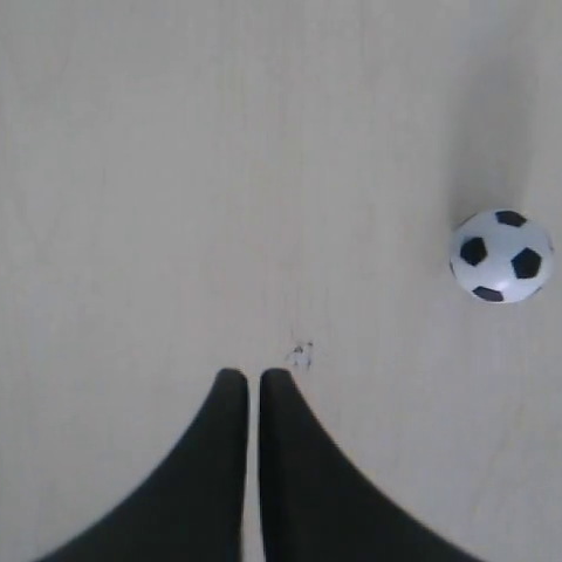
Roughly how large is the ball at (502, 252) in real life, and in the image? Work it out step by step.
Actual size ≈ 3.3 cm
Opposite edges: (502, 208), (502, 302)
Size in pixels = 302 − 208 = 94 px
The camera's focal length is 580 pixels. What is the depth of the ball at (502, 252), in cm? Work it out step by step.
Distance = focal length × actual size / size in pixels = 580 × 3.3 / 94 = 20.4 cm
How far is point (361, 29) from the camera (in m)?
0.223
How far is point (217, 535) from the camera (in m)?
0.063
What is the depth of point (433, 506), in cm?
24.1
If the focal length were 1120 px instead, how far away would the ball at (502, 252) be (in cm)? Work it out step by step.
Distance = focal length × actual size / size in pixels = 1120 × 3.3 / 94 = 39.3 cm
